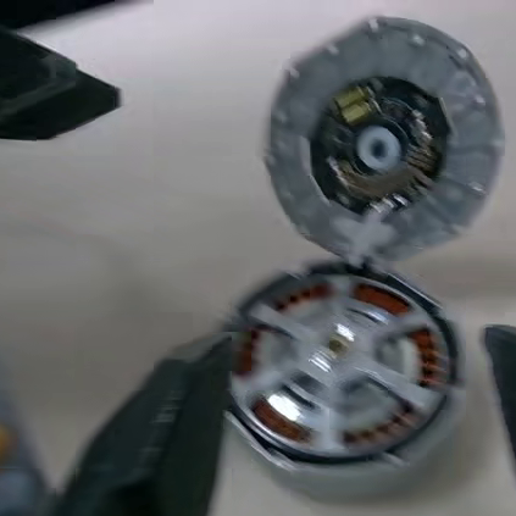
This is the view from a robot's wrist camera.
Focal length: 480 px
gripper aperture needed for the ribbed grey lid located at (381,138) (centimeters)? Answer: 9.0
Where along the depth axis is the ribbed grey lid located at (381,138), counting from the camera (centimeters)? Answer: 18.7
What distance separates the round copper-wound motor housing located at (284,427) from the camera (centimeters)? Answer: 17.1
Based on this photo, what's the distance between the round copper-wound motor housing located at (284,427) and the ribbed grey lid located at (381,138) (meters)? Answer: 0.115
